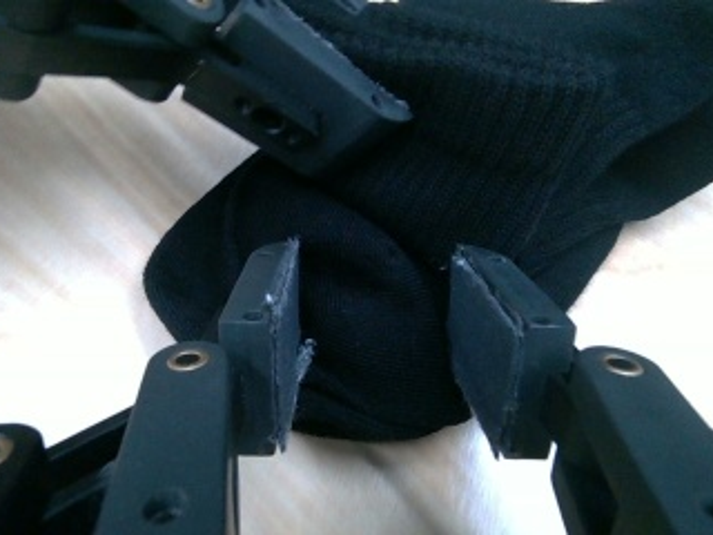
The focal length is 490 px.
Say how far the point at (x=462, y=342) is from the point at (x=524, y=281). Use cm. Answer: 1.6 cm
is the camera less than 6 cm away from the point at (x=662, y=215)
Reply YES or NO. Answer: NO
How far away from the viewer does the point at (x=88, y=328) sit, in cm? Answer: 11.0 cm
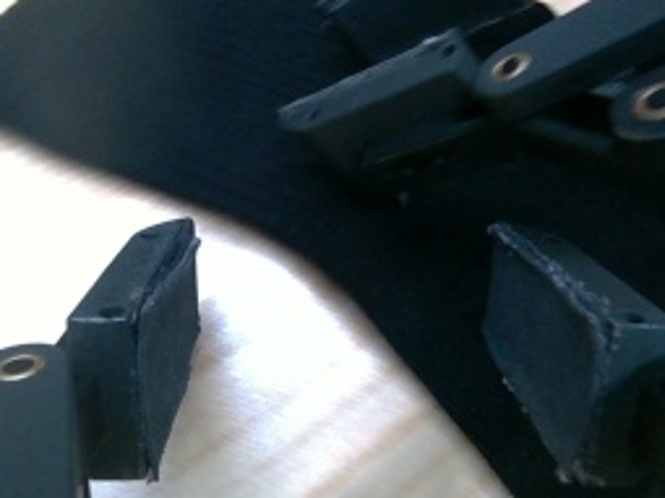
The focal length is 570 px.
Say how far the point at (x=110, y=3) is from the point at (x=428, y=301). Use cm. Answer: 11.6 cm
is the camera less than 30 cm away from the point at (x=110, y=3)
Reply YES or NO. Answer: YES
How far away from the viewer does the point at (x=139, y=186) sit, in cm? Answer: 12.1 cm
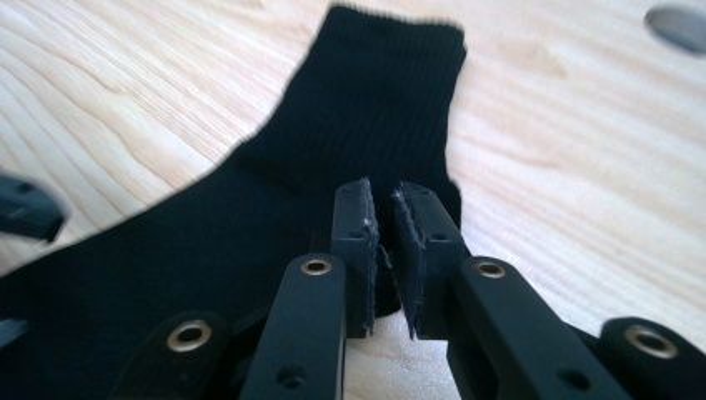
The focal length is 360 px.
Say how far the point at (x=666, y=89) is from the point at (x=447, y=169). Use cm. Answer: 13.9 cm
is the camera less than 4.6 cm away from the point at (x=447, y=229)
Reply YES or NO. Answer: NO
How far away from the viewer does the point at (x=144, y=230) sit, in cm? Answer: 12.1 cm
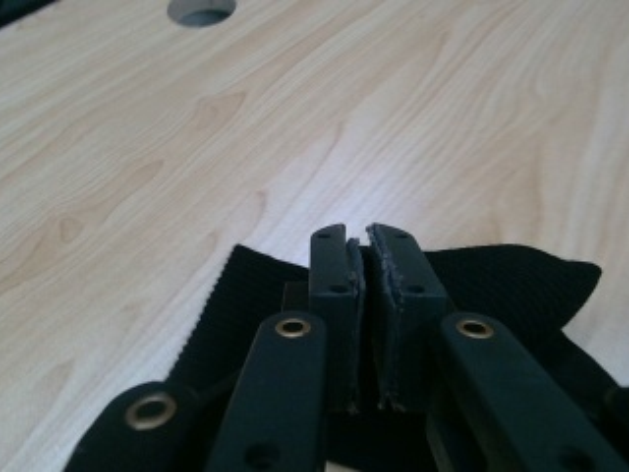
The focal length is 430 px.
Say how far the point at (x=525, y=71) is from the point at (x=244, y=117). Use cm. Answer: 17.9 cm
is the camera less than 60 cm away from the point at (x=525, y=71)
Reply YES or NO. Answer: YES
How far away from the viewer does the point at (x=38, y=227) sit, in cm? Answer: 21.5 cm
